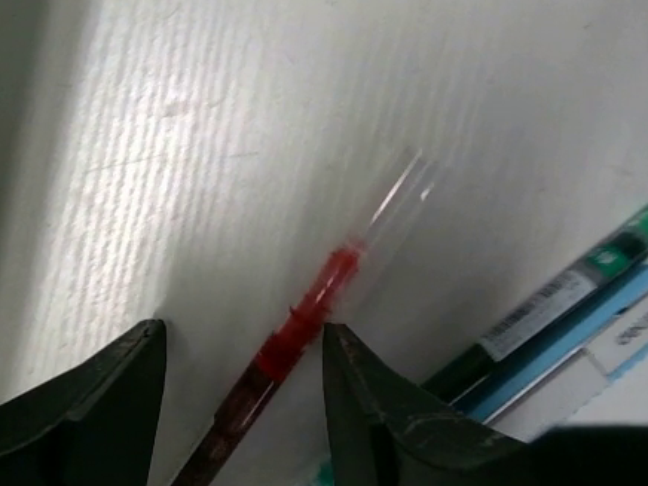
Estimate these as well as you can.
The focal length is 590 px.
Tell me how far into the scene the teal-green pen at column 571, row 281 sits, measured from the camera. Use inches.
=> 6.0
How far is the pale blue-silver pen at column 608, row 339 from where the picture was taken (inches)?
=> 5.9
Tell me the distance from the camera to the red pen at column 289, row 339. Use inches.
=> 5.9
